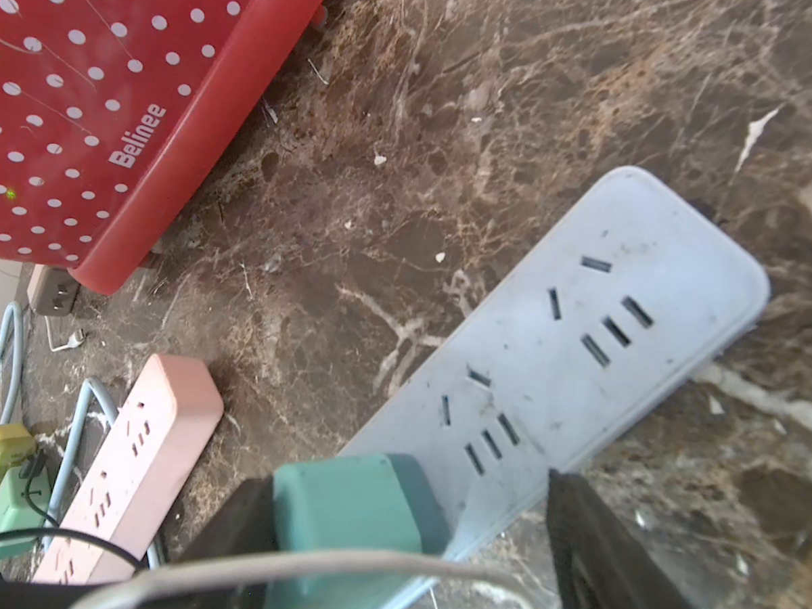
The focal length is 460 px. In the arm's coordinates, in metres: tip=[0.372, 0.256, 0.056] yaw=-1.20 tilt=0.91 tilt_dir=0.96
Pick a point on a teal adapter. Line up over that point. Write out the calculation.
Teal adapter: at (350, 507)
Spot straight below the gripper: (486, 474)
Gap right in the picture ≈ -0.017 m
Gap up in the picture ≈ -0.003 m
Picture right, in the arm's axes = (cos(yaw), sin(yaw)) = (cos(-1.20), sin(-1.20)) = (0.362, -0.932)
Picture up, in the arm's axes = (-sin(yaw), cos(yaw)) = (0.932, 0.362)
Move = gap right × picture right + gap up × picture up = -0.017 × (0.362, -0.932) + (-0.003) × (0.932, 0.362) = (-0.009, 0.015) m
Goal = tip + move = (0.372, 0.256) + (-0.009, 0.015) = (0.363, 0.271) m
Length of the move = √((-0.009)² + 0.015²) = 0.017 m
Lined up before moving (within 0.02 m)? 0.017 < 0.02, so yes
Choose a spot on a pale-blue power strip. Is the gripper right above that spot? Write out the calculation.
Pale-blue power strip: at (574, 330)
Spot straight below the gripper: (486, 474)
Gap right in the picture ≈ 0.025 m
Gap up in the picture ≈ 0.034 m
Picture right, in the arm's axes = (cos(yaw), sin(yaw)) = (cos(-1.20), sin(-1.20)) = (0.362, -0.932)
Picture up, in the arm's axes = (-sin(yaw), cos(yaw)) = (0.932, 0.362)
Move = gap right × picture right + gap up × picture up = 0.025 × (0.362, -0.932) + 0.034 × (0.932, 0.362) = (0.041, -0.011) m
Goal = tip + move = (0.372, 0.256) + (0.041, -0.011) = (0.413, 0.245) m
Length of the move = √(0.041² + (-0.011)²) = 0.042 m
Lined up (within 0.02 m)? 0.042 ≥ 0.02, so no
